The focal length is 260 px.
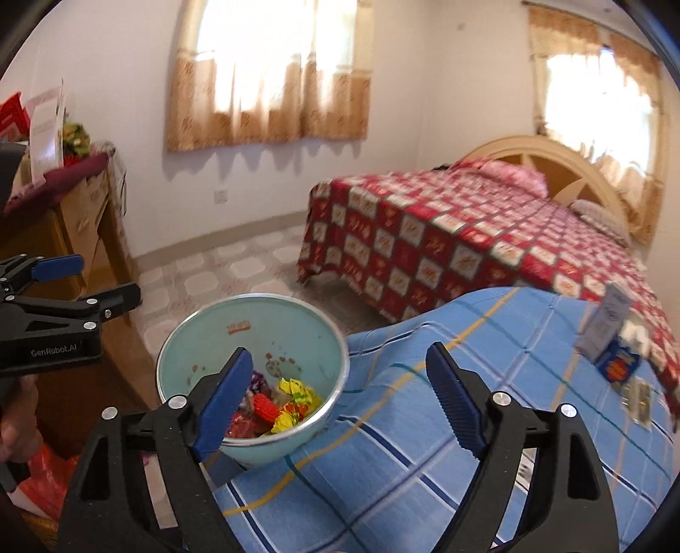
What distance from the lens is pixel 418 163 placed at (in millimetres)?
2722

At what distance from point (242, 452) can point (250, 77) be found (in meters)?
1.740

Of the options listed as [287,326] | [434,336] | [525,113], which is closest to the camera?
[434,336]

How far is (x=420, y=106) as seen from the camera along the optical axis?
229.5cm

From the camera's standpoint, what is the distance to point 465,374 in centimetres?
8.2

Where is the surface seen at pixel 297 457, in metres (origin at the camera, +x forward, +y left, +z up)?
(0.215, 0.038, -0.176)

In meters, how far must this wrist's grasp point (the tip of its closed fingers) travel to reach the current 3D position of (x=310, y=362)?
0.271

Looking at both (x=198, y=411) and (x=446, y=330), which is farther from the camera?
(x=446, y=330)

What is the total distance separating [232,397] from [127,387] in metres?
0.615

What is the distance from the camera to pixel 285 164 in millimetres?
1761

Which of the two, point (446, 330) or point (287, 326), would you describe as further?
point (287, 326)

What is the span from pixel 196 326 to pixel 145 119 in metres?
1.434

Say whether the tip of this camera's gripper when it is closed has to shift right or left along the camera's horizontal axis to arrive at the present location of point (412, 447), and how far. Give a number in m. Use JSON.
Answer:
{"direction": "right", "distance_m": 0.062}

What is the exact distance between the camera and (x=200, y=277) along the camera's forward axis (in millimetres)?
1393

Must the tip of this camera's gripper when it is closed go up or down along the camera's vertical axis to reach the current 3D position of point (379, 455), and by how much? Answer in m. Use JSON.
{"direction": "down", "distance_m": 0.108}

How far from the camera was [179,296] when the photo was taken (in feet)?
4.061

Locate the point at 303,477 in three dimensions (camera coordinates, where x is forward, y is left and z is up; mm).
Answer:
(192, 30, -184)

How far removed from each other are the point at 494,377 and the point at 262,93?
1.727 meters

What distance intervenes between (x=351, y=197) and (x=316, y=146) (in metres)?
1.152

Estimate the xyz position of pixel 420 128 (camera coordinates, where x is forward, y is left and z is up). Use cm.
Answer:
(247.7, -94.4, 167.7)

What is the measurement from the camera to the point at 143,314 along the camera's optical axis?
1084 millimetres

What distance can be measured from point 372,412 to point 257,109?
1686mm

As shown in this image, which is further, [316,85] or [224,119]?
[316,85]

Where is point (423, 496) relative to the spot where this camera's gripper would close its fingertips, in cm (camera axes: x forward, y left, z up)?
(1.3, -6.6, -13.0)

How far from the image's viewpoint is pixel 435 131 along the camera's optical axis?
2.418 meters

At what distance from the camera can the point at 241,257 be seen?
5.254 feet

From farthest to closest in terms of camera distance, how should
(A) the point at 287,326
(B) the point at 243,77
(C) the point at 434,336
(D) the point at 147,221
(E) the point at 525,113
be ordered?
(E) the point at 525,113 → (D) the point at 147,221 → (B) the point at 243,77 → (A) the point at 287,326 → (C) the point at 434,336
